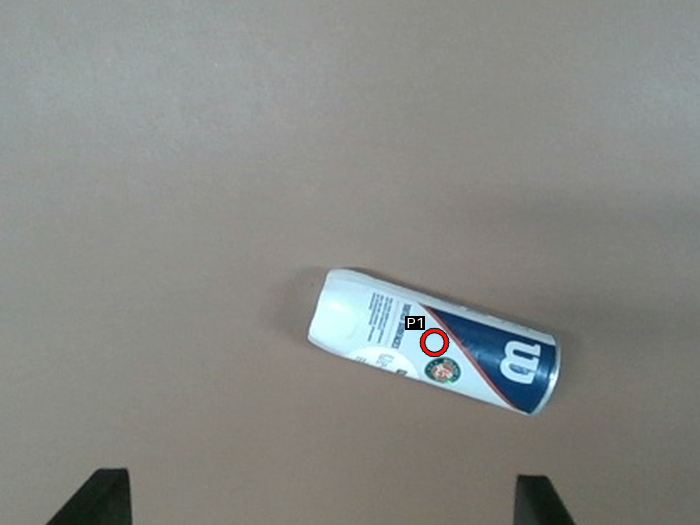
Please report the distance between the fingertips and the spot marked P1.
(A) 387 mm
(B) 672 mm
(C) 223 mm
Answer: A
